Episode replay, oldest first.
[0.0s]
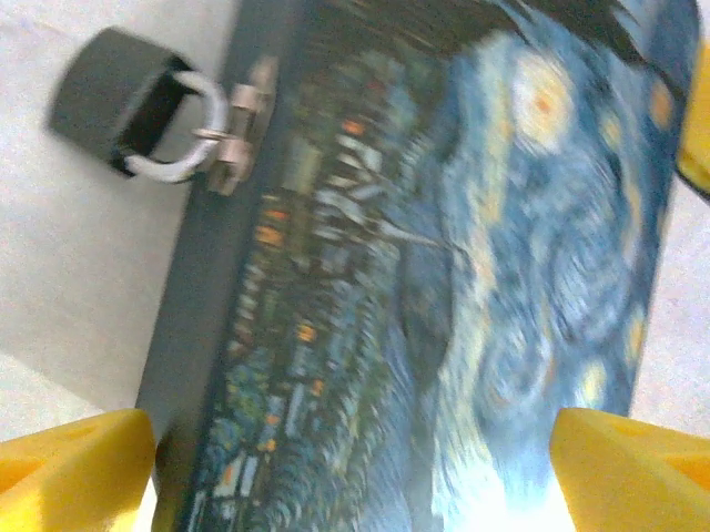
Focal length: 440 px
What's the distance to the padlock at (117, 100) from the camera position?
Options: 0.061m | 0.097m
0.097m
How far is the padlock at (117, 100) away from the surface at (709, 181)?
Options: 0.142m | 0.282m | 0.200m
0.200m
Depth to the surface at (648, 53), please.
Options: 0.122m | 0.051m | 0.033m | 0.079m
0.122m
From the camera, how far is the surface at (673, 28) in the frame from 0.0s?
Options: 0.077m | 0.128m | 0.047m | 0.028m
0.128m
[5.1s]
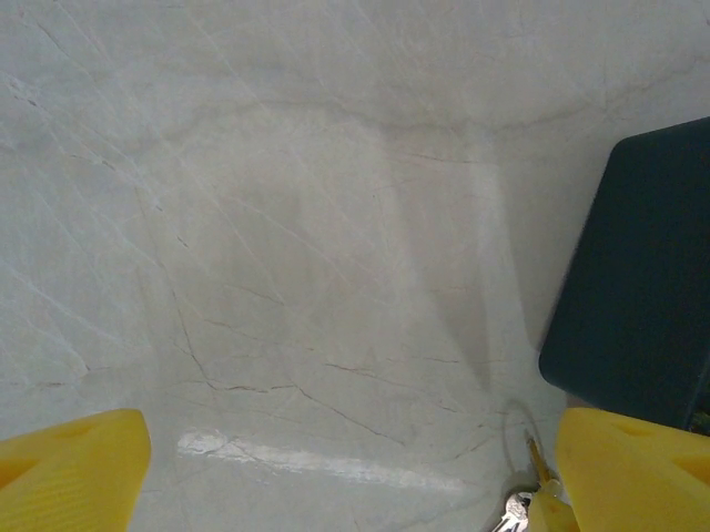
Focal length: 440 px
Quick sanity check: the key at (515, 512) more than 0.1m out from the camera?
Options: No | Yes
Yes
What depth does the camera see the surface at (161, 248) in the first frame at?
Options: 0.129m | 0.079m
0.129m
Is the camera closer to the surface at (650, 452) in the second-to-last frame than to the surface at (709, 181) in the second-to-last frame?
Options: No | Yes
Yes
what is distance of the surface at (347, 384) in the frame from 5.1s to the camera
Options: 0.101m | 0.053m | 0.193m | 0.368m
0.193m
